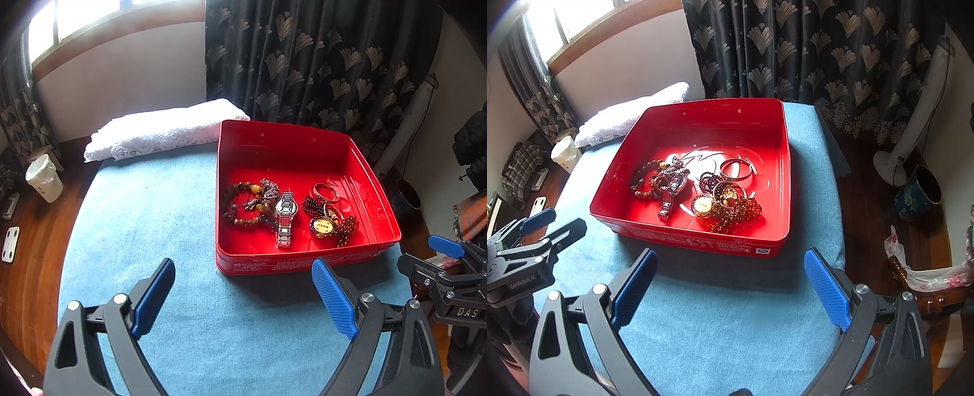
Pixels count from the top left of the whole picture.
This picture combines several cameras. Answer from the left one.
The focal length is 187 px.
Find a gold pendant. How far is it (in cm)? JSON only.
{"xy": [323, 227], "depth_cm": 24.2}
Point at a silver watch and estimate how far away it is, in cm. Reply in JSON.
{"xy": [286, 219], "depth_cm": 24.2}
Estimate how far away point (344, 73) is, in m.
0.676
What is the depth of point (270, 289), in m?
0.206
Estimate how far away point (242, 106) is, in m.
0.797
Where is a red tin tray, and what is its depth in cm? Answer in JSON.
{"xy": [292, 265], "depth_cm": 19.0}
